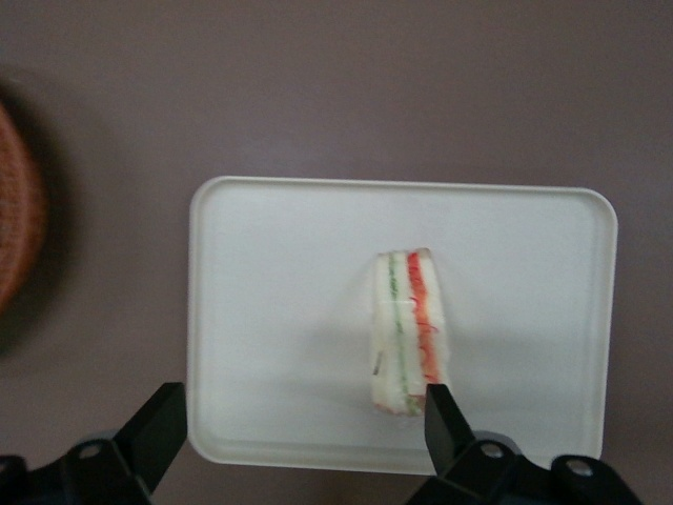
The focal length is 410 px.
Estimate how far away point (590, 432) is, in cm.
36.9
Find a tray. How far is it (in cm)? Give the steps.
Pixel: (273, 316)
Edges: (188, 321), (609, 335)
Span in the image = √((609 - 188)² + (335 - 321)²) = 421 px
Physical span ≈ 38.4 cm
Depth = focal length · physical span / span in the image = 410 · 38.4 / 421 = 37.4 cm
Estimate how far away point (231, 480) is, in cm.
38.9
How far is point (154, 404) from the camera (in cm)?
12.8
